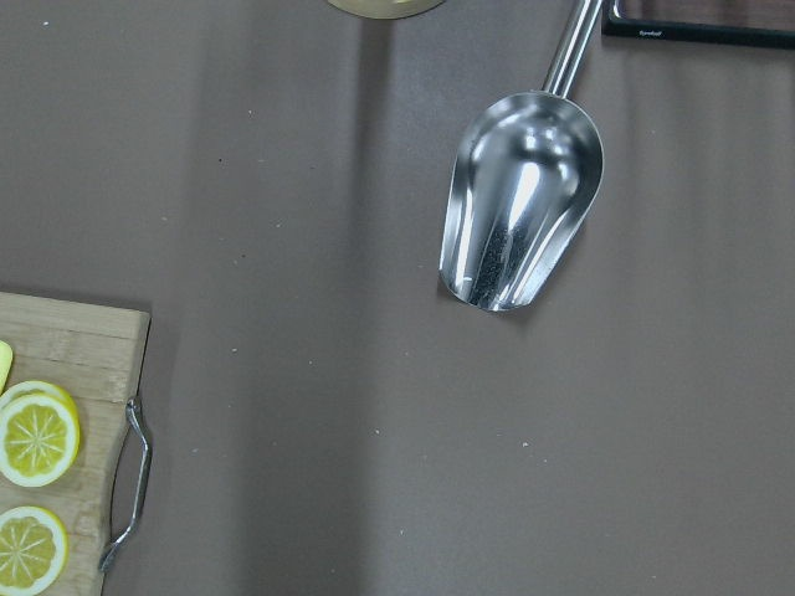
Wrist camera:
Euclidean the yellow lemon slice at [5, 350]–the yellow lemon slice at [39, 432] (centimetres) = 7
